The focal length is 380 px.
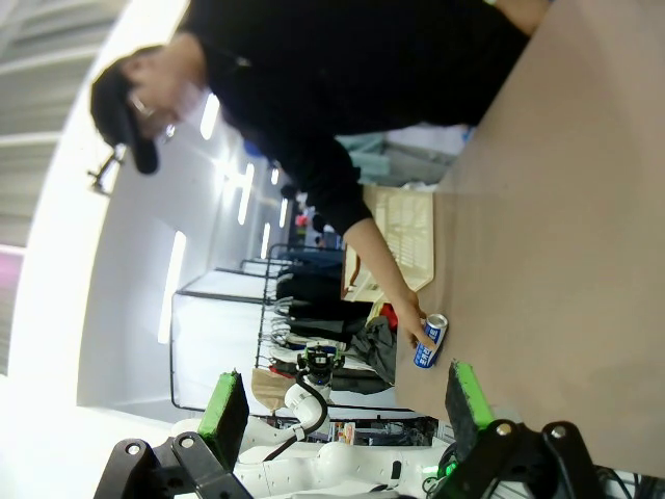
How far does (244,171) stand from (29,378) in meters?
2.859

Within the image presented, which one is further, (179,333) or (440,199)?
(179,333)

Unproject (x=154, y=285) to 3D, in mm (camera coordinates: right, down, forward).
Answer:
(-1238, 182, 2474)

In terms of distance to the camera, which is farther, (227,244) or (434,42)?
(227,244)

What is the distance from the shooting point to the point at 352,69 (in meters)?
0.652

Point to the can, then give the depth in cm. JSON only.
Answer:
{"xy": [425, 357], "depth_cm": 85.1}

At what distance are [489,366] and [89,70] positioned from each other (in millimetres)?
3039

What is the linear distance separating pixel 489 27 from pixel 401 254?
1.883 ft

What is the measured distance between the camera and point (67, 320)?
5.791 feet

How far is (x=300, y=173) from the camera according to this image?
0.812m

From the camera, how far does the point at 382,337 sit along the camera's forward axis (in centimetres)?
178.3

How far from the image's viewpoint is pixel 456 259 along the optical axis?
81.2 cm

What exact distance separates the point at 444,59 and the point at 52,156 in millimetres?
2507

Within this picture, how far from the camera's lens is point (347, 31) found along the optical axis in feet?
1.985

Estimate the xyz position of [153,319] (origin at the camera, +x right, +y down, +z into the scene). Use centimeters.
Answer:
(-123.3, 41.6, 242.9)

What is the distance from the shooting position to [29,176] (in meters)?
1.969

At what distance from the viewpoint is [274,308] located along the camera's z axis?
6.918ft

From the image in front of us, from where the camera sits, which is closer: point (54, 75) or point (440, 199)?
point (440, 199)
